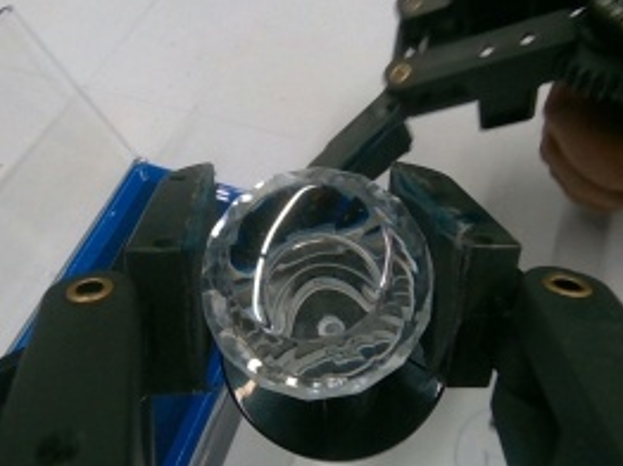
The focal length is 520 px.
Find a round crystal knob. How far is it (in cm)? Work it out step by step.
Pixel: (315, 262)
Edge pixels: (317, 169), (317, 398)
Apparent size = 398 − 169 = 229 px
Physical size ≈ 3.9 cm
Distance = focal length × physical size ÷ apparent size = 520 × 3.9 ÷ 229 = 8.9 cm
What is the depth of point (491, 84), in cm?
14.6
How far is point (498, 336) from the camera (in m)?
0.086
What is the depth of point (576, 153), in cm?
16.8
